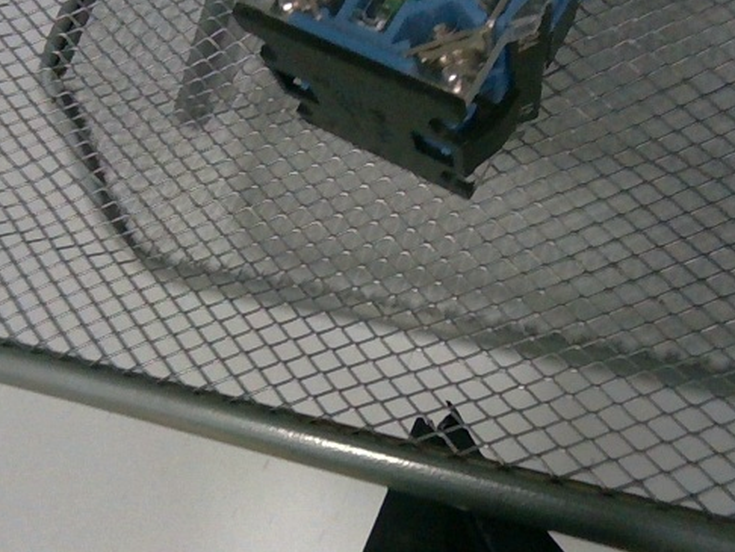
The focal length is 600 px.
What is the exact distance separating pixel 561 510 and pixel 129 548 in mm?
141

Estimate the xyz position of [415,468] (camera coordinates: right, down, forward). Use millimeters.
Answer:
(6, 24, 76)

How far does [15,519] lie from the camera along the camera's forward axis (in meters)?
0.177

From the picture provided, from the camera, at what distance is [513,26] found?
86 mm

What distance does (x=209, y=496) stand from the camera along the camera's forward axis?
166mm

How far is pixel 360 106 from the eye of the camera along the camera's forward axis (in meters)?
0.100

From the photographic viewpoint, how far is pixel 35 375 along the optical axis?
8.0 cm

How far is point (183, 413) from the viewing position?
7.6cm

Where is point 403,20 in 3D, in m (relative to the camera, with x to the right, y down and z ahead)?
(0.005, -0.036, 0.085)

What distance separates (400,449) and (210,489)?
0.356ft

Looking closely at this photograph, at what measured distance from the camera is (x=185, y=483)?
0.168 metres

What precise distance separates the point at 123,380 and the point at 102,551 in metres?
0.120

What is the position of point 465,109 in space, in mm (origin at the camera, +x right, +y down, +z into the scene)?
(14, -24, 86)

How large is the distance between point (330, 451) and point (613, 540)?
0.117ft

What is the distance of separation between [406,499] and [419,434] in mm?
11

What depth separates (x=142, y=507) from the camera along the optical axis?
169 millimetres

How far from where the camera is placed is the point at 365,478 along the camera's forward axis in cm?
7.6
